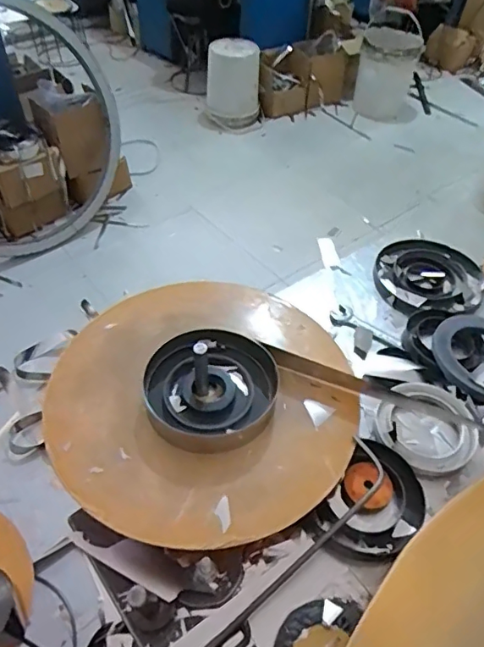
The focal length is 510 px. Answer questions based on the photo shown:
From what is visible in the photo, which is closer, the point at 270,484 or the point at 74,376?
the point at 270,484

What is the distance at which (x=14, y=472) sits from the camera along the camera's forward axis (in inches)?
56.09

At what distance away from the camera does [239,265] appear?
2.266m

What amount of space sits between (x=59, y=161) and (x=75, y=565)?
1.482 meters

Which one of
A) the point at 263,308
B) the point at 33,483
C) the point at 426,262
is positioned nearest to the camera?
the point at 263,308

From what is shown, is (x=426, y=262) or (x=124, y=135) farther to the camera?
(x=124, y=135)

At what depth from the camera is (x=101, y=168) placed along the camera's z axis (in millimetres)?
2154

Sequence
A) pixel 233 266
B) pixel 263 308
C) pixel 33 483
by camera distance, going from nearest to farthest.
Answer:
pixel 263 308 → pixel 33 483 → pixel 233 266

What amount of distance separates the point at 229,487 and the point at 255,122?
247.3 centimetres

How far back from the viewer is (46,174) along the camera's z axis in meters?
2.011

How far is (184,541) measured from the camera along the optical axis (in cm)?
53.5

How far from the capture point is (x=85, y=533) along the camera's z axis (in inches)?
22.94

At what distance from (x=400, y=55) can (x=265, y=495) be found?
2.615 m

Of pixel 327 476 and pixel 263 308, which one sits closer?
pixel 327 476

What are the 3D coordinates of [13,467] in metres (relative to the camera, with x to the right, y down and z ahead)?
(-0.651, 0.408, 1.440)

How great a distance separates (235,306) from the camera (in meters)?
0.756

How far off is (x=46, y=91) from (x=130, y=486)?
2.013m

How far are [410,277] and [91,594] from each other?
1036mm

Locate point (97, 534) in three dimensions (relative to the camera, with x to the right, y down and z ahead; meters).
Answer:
(-0.167, 0.244, 0.586)

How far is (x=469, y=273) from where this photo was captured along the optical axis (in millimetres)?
894

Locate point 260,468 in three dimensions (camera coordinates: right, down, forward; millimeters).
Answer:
(21, 167, 584)

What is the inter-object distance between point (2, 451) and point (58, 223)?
1035mm

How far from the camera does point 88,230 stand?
2.210 meters
